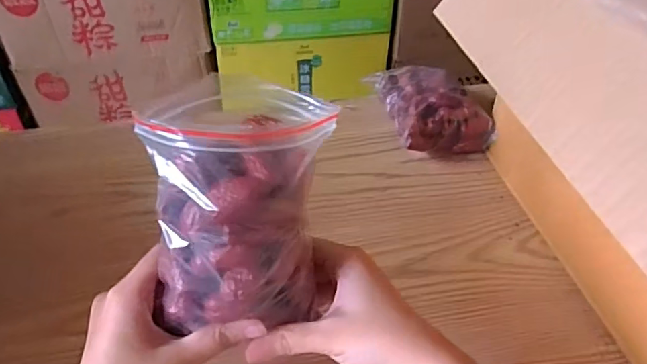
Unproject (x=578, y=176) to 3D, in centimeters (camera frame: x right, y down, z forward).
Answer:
(15.7, -0.3, 31.2)

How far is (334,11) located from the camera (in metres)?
1.107

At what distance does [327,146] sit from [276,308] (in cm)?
32.5

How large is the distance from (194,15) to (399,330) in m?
0.937

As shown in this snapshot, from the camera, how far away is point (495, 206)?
0.543 m

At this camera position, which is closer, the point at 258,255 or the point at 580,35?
the point at 258,255

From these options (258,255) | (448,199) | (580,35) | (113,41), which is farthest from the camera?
(113,41)

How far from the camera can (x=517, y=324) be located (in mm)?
431

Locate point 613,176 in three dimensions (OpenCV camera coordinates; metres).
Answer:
(0.168, -0.003, 0.292)

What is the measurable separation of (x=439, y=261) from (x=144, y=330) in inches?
11.15

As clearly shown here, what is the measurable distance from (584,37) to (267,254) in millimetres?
243

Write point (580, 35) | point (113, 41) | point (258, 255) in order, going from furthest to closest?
point (113, 41), point (580, 35), point (258, 255)

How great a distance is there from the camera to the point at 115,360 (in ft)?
0.923

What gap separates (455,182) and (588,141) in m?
0.261

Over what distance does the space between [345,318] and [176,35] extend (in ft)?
3.030

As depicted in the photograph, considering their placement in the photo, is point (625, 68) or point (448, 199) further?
point (448, 199)

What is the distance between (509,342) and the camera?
41.8 cm

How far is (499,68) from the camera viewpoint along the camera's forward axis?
40.0 centimetres

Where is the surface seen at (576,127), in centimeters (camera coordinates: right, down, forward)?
(16.2, -3.5, 32.5)

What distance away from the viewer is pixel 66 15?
1.015 m

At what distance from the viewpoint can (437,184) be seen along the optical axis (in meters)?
0.570

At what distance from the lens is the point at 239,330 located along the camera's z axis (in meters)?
0.314

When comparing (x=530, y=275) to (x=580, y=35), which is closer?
(x=580, y=35)
